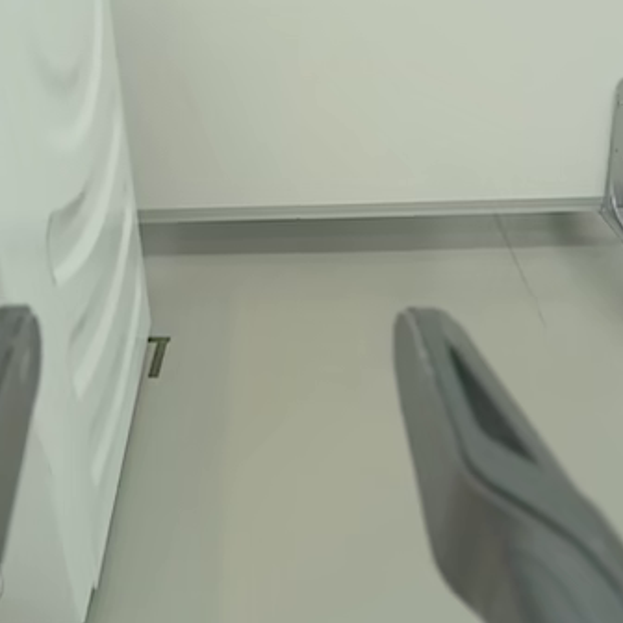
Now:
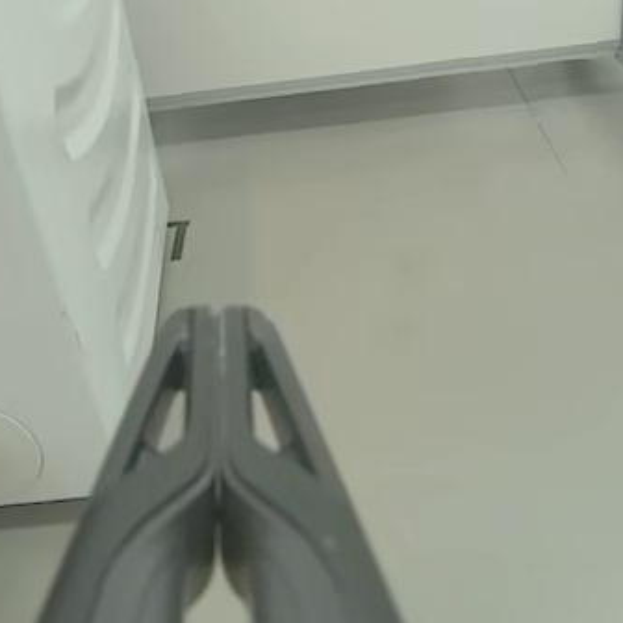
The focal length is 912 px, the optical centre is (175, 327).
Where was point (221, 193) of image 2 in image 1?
[205, 311]
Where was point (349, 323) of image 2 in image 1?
[324, 458]
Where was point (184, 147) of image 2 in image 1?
[172, 260]
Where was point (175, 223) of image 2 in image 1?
[155, 339]
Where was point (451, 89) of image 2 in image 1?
[440, 226]
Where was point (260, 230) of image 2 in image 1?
[243, 352]
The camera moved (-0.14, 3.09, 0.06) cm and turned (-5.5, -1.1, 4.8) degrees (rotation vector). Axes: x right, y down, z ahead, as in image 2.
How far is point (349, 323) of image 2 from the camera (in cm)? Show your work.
In image 1: (324, 458)
Lens distortion: small
With the camera's turn undone = (324, 458) rotated by (5.5, 1.1, -4.8) degrees = (347, 356)
Shift in y = 356 - 323 = 33 px
Pixels from centre = 356 - 327 = 29 px
Depth = (focal length × move down - pixels from centre × move ahead) / shift = (912 × 3.09 - 29 × 0.06) / 33 = (2818.08 - 1.74) / 33 = 2816.34 / 33 = 85.3 cm
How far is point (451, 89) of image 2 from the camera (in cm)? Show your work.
In image 1: (440, 226)
Lens distortion: small
With the camera's turn undone = (440, 226) rotated by (5.5, 1.1, -4.8) degrees = (450, 112)
Shift in y = 112 - 89 = 23 px
Pixels from centre = 112 - 327 = -215 px
Depth = (focal length × move down - pixels from centre × move ahead) / shift = (912 × 3.09 - (-215) × 0.06) / 23 = (2818.08 - (-12.9)) / 23 = 2830.98 / 23 = 123.1 cm
